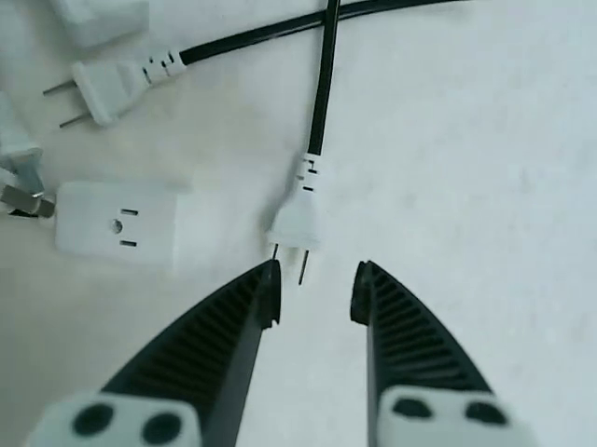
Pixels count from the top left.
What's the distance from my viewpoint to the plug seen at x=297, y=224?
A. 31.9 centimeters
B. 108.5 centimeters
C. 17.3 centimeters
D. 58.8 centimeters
C
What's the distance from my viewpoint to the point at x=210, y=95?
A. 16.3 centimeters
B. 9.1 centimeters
A
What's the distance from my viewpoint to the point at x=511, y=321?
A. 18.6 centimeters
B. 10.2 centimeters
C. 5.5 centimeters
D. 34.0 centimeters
A
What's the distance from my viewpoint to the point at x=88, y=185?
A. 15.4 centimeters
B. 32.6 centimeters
A
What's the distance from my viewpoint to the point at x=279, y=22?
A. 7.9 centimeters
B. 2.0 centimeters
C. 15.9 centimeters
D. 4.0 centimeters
C
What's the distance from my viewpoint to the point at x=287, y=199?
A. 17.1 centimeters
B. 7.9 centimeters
A
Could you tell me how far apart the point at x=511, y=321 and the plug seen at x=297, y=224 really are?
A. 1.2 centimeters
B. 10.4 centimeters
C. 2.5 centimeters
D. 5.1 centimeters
B
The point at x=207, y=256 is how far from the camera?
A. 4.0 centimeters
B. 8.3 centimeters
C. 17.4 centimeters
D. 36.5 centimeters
C
